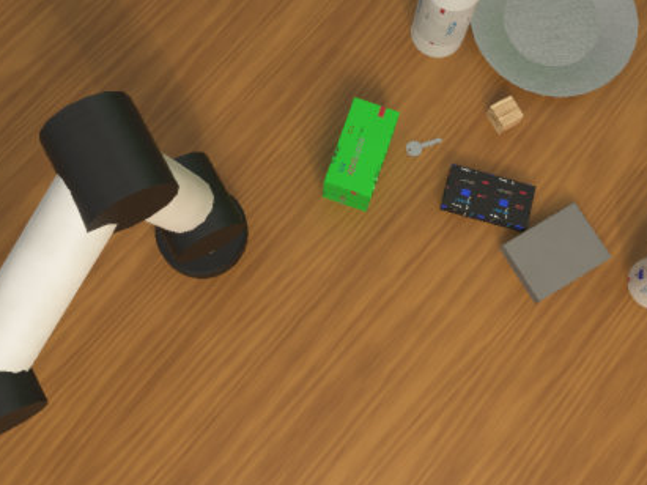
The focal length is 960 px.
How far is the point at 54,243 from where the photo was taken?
859mm

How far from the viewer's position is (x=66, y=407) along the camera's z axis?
1.24 m

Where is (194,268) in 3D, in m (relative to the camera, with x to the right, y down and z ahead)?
(-0.167, 0.033, 1.249)

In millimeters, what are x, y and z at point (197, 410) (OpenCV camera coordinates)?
(-161, 214, 1246)

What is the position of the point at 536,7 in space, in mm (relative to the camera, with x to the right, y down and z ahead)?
(309, -342, 1374)

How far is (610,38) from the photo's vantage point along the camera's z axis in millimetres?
1361

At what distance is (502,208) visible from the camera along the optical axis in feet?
4.23

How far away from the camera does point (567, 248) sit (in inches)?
50.30

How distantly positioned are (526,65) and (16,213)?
736 mm

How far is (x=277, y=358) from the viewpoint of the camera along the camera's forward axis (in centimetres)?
126.2

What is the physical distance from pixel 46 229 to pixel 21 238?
0.117ft

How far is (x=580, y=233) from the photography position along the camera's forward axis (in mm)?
1282

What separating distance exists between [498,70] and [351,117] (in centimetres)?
24.0

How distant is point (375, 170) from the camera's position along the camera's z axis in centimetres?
123.5

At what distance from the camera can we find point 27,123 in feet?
4.33

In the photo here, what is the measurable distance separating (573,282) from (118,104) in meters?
0.70

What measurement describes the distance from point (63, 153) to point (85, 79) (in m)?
0.52
